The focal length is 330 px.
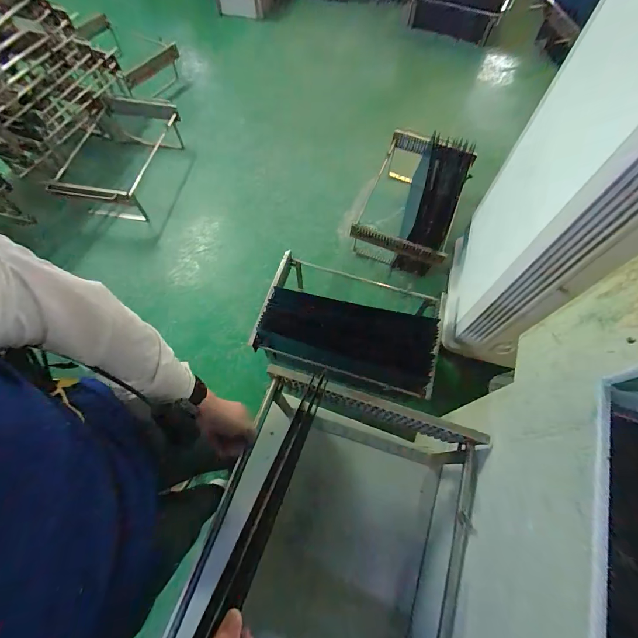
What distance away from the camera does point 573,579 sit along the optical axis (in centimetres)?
32.3

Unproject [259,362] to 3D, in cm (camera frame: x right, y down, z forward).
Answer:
(-25.6, 18.8, 143.3)

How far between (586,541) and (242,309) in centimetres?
146.6

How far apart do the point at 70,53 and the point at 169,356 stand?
7.037ft

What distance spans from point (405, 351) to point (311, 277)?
1.817 feet

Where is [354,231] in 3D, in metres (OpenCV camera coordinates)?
(0.168, -0.408, 1.555)

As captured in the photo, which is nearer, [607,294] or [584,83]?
[607,294]

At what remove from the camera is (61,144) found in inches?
74.95

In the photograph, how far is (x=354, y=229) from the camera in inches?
61.36

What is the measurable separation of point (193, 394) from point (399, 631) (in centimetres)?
66.3

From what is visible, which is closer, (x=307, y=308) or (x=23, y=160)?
(x=307, y=308)

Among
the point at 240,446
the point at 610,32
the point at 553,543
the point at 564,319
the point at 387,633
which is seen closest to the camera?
the point at 553,543

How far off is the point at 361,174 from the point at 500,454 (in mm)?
1765

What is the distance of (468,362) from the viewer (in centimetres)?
139.9

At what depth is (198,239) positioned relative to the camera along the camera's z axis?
1793 mm

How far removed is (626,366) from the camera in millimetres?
344

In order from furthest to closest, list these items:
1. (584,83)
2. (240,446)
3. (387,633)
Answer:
(584,83) > (387,633) > (240,446)

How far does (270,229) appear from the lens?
6.449 feet

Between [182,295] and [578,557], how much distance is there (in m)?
1.587

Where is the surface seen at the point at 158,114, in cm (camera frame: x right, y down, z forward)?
(-90.9, -115.7, 187.8)

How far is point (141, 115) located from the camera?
1913mm

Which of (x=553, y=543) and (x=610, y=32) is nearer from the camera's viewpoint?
(x=553, y=543)

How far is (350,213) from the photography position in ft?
6.085
